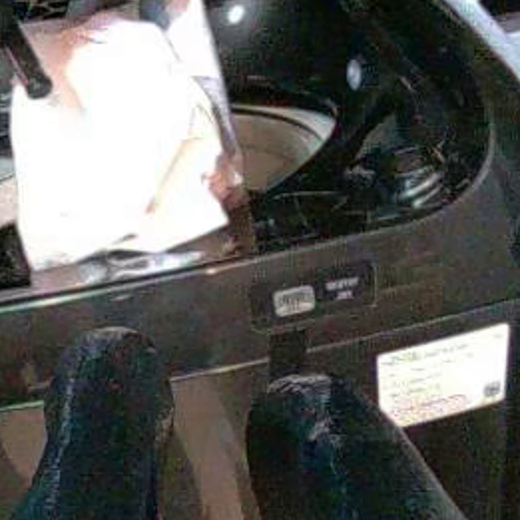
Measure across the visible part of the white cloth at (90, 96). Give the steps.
Physical span ~ 11.0 cm
Endpoints: (13, 108), (220, 78)
Span in the image = sqrt((220 - 13)**2 + (108 - 78)**2) = 209 px
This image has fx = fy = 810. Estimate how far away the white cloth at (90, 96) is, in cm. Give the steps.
Depth = focal length * physical span / span in the image = 810 * 11.0 / 209 = 42.6 cm
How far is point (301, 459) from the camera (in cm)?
8.5
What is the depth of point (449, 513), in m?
0.070
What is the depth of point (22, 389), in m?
0.364
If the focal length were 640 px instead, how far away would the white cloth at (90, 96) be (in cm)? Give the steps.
Depth = focal length * physical span / span in the image = 640 * 11.0 / 209 = 33.7 cm
